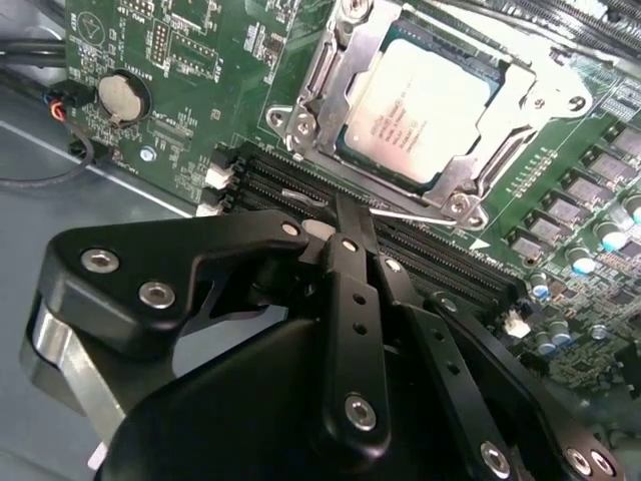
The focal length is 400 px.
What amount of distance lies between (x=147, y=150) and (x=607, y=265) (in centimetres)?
21.3

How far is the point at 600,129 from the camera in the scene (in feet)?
0.456

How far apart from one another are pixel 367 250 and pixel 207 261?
5.9 cm

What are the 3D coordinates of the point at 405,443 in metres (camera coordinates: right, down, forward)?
(0.015, 0.036, 0.070)

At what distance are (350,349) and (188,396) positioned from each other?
30 millimetres

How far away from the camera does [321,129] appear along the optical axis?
0.514 feet

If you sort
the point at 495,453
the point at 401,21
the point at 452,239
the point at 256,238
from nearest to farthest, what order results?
the point at 495,453 < the point at 256,238 < the point at 401,21 < the point at 452,239

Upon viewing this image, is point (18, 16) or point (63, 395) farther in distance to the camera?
point (18, 16)

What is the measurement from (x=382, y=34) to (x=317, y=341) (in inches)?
4.14

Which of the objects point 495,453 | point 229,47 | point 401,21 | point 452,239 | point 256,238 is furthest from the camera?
point 452,239

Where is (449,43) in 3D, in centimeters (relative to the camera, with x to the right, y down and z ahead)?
(4.4, -6.5, 13.2)

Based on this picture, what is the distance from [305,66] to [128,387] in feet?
0.419

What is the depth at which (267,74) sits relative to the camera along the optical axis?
0.156 meters

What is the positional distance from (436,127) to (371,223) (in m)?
0.042

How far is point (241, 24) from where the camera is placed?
0.484 feet

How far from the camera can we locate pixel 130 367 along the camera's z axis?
6.8cm

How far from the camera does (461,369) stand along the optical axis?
0.086 metres

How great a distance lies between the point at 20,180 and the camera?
0.548 feet

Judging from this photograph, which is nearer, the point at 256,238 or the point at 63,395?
the point at 63,395

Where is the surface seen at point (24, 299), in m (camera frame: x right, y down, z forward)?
(-0.103, 0.021, 0.137)

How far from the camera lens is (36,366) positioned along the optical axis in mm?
77

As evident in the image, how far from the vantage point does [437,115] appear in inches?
5.58
